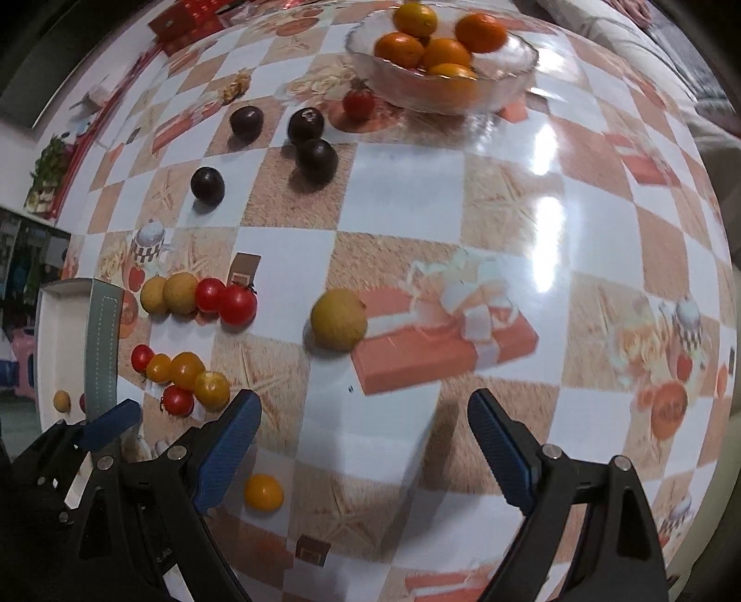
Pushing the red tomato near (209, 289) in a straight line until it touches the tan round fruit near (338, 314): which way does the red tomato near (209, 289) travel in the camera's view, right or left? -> Right
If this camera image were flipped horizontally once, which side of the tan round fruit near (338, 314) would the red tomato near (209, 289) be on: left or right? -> Right
